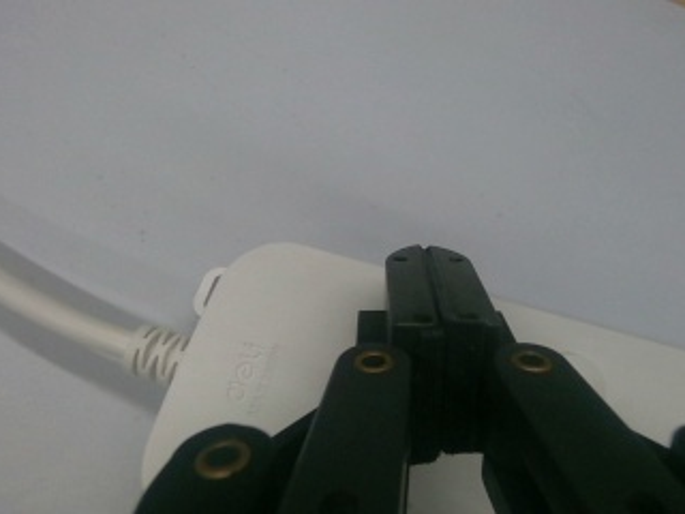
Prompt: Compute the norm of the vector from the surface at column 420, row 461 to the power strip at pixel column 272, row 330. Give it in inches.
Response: Roughly 2.0 inches.

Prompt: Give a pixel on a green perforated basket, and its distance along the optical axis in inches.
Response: I can't tell, because I don't see any green perforated basket.

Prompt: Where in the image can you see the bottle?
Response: No bottle in view, so I can't say.

